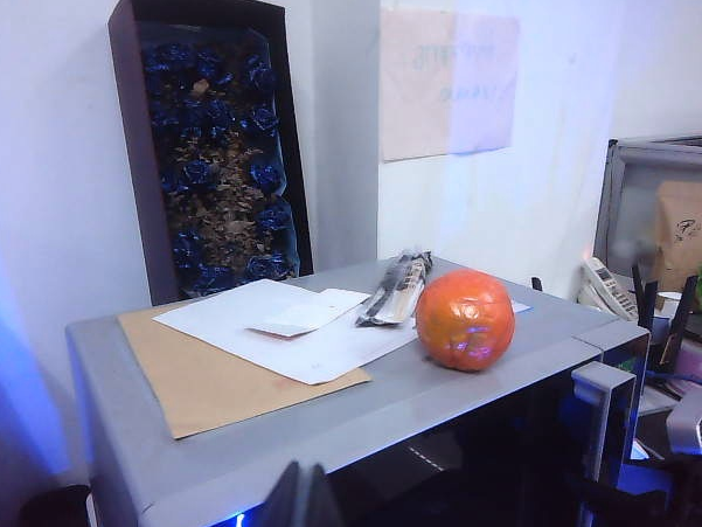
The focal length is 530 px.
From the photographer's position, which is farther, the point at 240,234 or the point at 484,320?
the point at 240,234

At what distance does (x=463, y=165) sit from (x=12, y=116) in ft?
2.166

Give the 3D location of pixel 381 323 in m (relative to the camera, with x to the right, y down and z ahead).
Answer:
(0.028, 0.055, 0.486)

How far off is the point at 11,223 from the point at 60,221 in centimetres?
5.9

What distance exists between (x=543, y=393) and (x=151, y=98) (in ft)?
1.995

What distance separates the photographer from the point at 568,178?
1064 mm

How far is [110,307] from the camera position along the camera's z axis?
0.826 m

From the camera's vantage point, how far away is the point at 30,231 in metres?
0.741

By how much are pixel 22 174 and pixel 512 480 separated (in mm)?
704

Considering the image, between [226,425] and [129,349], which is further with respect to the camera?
[129,349]

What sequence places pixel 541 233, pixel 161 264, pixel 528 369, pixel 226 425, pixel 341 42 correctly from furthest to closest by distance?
1. pixel 541 233
2. pixel 341 42
3. pixel 161 264
4. pixel 528 369
5. pixel 226 425

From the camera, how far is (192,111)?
2.429 ft

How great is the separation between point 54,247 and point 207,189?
9.18 inches

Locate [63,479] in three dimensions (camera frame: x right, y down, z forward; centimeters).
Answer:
(-45.8, 34.4, 85.6)

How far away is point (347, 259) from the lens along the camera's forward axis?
36.21 inches

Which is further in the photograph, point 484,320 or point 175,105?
point 175,105

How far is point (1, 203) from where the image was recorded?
0.714m

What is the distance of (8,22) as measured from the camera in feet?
2.199

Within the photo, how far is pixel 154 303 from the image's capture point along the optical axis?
30.24 inches

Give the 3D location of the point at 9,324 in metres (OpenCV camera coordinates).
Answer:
(-0.480, 0.085, 0.756)

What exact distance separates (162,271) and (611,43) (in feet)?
3.031

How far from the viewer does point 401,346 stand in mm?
451

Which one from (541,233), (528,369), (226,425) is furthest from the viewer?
(541,233)
